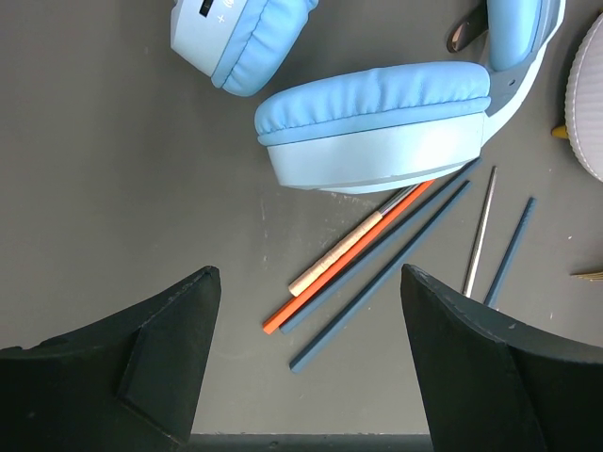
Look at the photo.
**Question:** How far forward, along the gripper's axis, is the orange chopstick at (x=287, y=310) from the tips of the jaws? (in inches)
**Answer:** about 1.4 in

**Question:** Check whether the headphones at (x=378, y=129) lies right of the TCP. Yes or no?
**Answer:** yes

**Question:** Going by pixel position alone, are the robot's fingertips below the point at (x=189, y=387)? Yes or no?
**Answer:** no

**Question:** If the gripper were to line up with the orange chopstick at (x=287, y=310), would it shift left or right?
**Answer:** left

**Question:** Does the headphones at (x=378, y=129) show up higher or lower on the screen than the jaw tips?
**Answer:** higher

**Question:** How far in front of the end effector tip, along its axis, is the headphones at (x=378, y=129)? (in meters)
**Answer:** about 0.045 m

